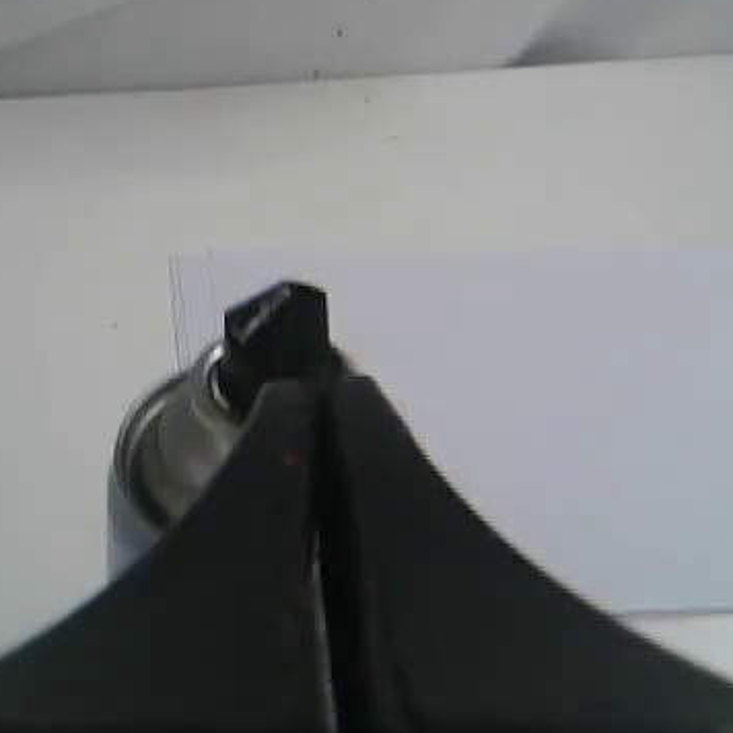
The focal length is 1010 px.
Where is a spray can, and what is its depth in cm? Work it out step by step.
Position in the image: (180, 433)
Endpoints: (108, 506), (323, 300)
Apparent size = sqrt((323 - 108)^2 + (506 - 300)^2) = 298 px
Physical size ≈ 5.5 cm
Distance from the camera = focal length * physical size / apparent size = 1010 * 5.5 / 298 = 18.6 cm
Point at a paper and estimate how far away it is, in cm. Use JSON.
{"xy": [670, 423], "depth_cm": 40.3}
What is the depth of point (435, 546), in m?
0.080
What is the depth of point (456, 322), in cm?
44.9
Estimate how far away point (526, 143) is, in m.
0.609
